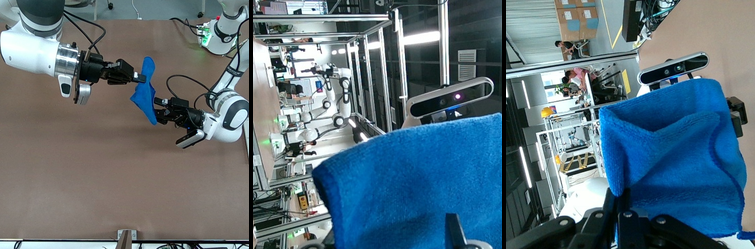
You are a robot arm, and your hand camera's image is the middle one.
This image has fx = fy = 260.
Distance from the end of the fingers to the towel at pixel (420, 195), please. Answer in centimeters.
3.5 cm.
